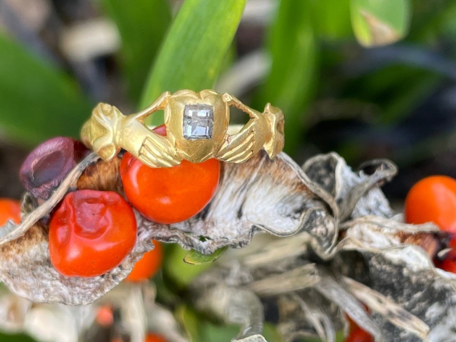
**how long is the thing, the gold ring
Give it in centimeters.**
1.9 cm

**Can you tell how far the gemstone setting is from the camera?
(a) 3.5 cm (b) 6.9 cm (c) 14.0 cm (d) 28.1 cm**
(b) 6.9 cm

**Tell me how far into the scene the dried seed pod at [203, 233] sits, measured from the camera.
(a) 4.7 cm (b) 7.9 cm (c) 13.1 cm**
(b) 7.9 cm

